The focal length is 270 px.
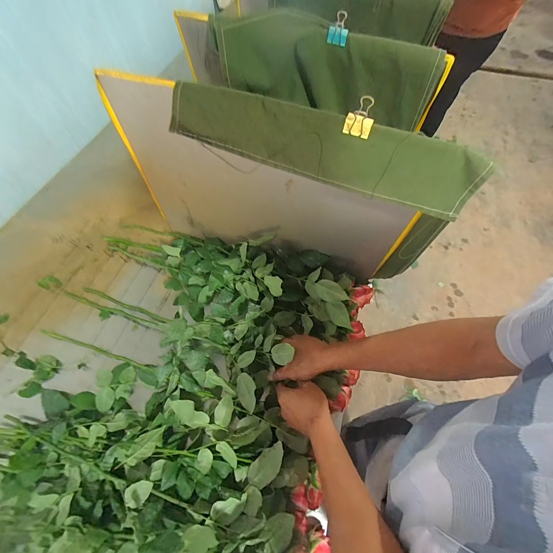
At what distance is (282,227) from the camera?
566mm

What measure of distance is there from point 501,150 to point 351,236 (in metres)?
2.28

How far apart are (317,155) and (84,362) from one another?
0.60 m

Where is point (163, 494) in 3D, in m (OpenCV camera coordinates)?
(-0.179, 0.344, 0.425)

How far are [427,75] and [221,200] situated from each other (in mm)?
424

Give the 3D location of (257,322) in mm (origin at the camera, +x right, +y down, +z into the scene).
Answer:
(-42, 104, 604)

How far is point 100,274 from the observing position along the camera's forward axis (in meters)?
0.67

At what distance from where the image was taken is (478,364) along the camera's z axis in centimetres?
36.0

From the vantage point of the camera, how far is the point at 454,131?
2.07 m

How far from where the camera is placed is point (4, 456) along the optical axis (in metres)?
0.49

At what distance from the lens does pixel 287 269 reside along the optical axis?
61.9cm

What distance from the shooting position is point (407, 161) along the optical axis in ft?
1.11

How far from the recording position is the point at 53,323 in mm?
606

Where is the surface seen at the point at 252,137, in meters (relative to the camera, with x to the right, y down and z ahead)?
(-0.034, -0.195, 0.379)

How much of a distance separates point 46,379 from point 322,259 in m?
0.62

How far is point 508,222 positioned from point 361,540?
198.4cm

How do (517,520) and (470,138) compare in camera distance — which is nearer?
(517,520)

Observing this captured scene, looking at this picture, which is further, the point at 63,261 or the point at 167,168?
the point at 63,261

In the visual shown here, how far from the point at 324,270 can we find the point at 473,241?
1.48 meters

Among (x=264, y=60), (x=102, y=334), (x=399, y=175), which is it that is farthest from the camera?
(x=102, y=334)

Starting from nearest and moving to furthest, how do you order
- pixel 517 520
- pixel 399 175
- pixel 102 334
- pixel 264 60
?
1. pixel 517 520
2. pixel 399 175
3. pixel 264 60
4. pixel 102 334

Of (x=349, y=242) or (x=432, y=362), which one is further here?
(x=349, y=242)

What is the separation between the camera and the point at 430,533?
0.24 m
